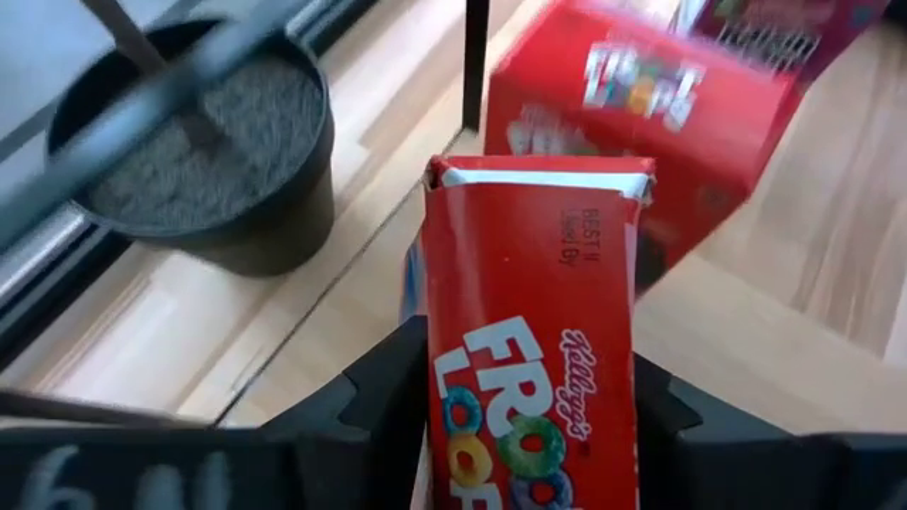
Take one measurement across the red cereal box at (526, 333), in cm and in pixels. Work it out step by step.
Real size ~ 3.2 cm
Edges: (428, 331), (631, 336)
Size in pixels = sqrt((631 - 428)**2 + (336 - 331)**2) = 203 px
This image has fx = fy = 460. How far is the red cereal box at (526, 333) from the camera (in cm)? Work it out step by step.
Depth = focal length * real size / size in pixels = 460 * 3.2 / 203 = 7.3 cm
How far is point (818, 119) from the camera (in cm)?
31.4
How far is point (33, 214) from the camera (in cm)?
8.6
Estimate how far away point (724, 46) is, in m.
0.23
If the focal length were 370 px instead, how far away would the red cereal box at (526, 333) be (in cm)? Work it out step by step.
Depth = focal length * real size / size in pixels = 370 * 3.2 / 203 = 5.8 cm
